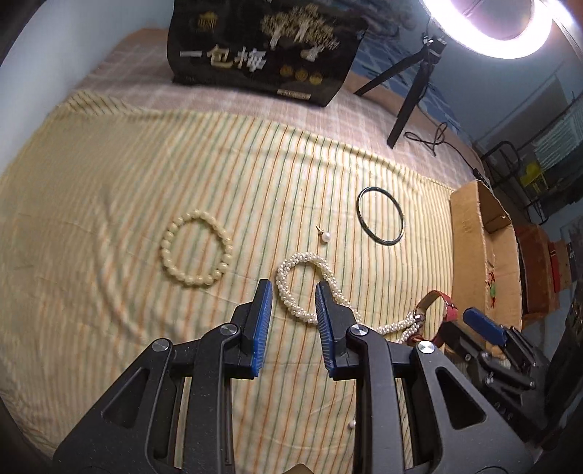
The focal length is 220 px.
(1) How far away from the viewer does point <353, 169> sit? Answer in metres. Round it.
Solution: That's 0.25 metres.
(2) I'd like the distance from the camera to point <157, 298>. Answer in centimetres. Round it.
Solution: Somewhere near 14 centimetres.
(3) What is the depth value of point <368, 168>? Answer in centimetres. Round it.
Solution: Estimated at 26 centimetres.
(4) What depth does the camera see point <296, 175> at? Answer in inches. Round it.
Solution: Close to 9 inches.
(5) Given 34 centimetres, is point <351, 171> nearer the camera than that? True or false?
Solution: True
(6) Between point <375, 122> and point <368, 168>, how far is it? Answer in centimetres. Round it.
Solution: My estimate is 13 centimetres.
